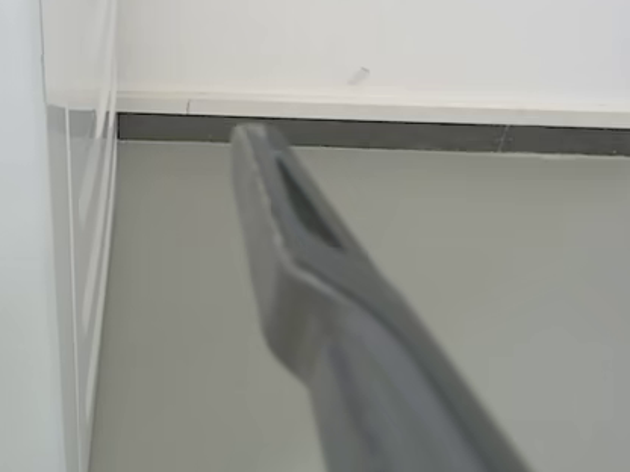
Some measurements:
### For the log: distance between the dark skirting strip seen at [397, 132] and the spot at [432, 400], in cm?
Approximately 97.7 cm.

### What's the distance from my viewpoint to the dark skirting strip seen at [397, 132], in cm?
I'd estimate 104.1 cm.

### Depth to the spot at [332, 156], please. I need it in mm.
That's 1039 mm.

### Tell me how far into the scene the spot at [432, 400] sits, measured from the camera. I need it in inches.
Maybe 3.2 in.

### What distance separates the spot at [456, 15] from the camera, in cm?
I'd estimate 94.2 cm.

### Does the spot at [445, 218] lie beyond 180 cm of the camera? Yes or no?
no

